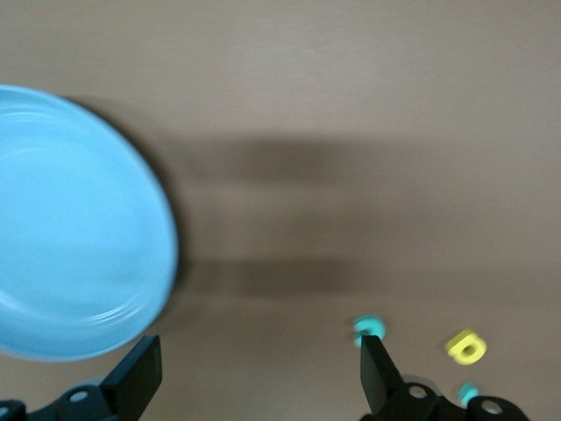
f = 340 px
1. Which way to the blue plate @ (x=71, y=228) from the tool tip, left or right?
left
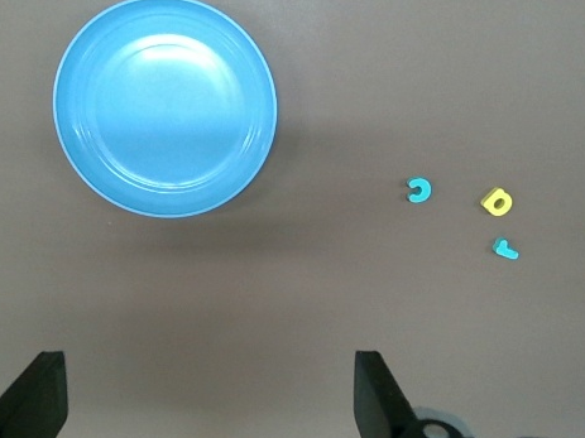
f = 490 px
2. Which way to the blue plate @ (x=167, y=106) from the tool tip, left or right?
left
